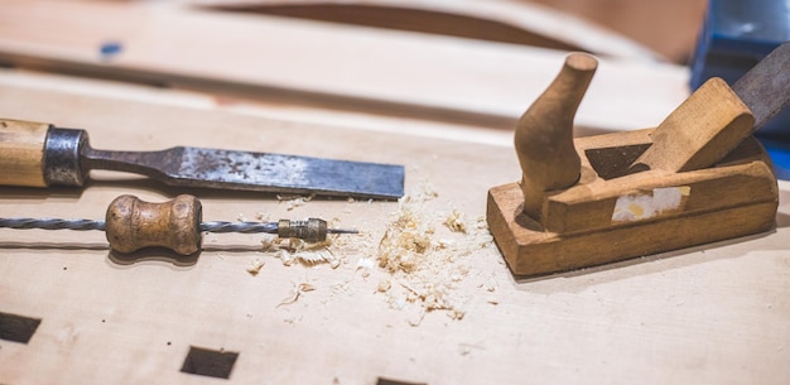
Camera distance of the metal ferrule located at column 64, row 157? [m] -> around 0.698 m
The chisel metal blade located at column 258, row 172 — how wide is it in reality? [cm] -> around 2.0 cm
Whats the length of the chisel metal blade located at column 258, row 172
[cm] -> around 18.2 cm
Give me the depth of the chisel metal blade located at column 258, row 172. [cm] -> around 71.4 cm
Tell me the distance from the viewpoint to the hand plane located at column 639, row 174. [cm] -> around 65.6 cm
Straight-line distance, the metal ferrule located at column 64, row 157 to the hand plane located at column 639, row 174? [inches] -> around 12.5 in
